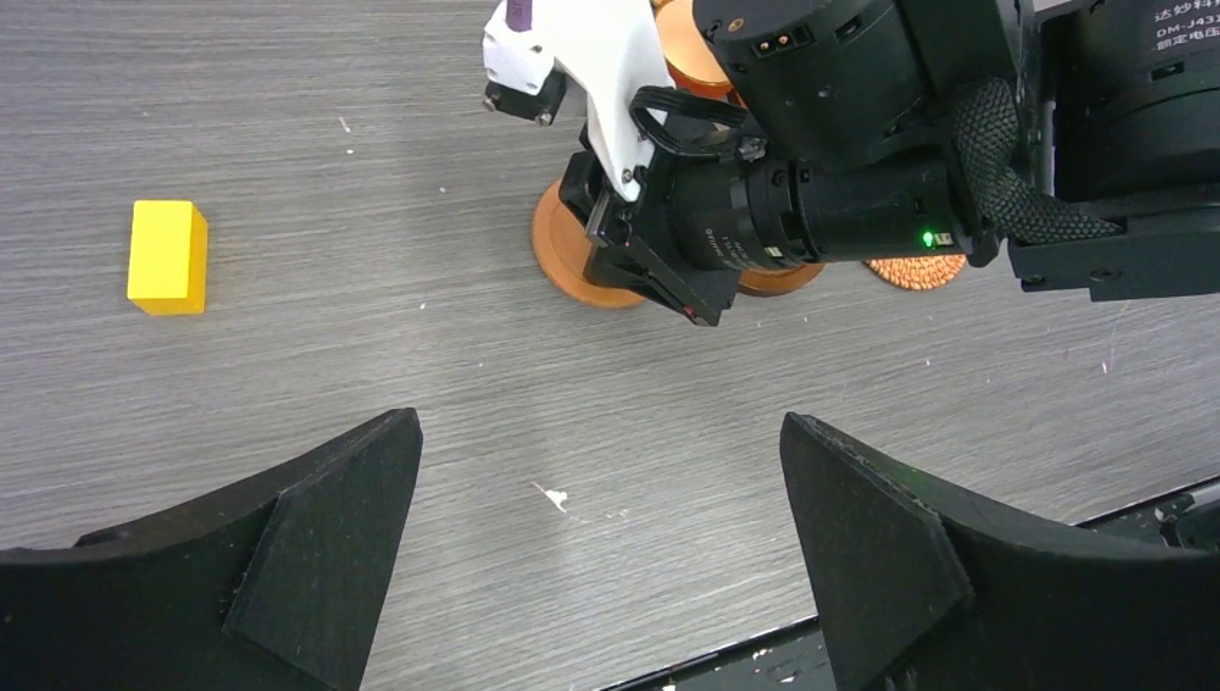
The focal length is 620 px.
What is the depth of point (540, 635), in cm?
31.5
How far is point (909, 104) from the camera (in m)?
0.16
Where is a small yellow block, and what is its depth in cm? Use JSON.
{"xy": [167, 269], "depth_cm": 29.2}
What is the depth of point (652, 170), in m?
0.24
